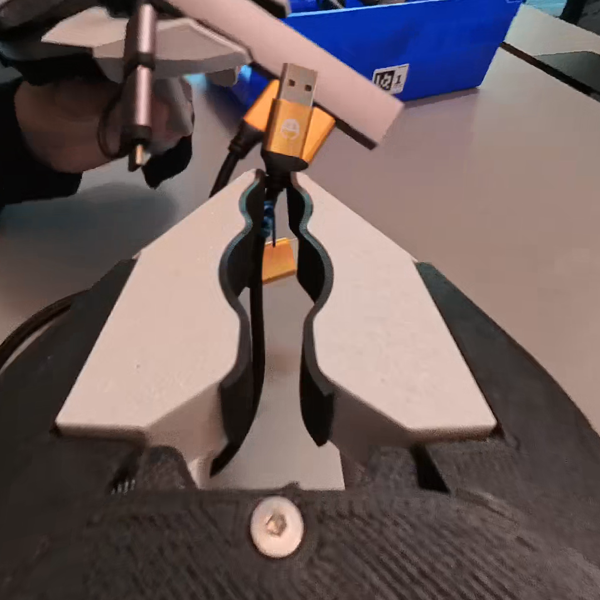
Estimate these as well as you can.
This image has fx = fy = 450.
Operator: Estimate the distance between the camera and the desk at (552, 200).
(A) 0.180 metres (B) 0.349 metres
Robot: (B) 0.349 metres
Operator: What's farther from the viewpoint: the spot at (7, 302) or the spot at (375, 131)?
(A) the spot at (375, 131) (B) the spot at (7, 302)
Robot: (B) the spot at (7, 302)
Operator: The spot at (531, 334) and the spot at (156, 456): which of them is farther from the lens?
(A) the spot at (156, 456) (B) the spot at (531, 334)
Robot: (B) the spot at (531, 334)
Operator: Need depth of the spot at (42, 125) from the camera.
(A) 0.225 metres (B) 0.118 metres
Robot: (A) 0.225 metres
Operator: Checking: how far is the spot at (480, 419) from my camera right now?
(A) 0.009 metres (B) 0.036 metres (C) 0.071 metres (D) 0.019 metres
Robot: (C) 0.071 metres
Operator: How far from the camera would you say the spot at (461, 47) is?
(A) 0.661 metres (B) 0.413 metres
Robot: (B) 0.413 metres
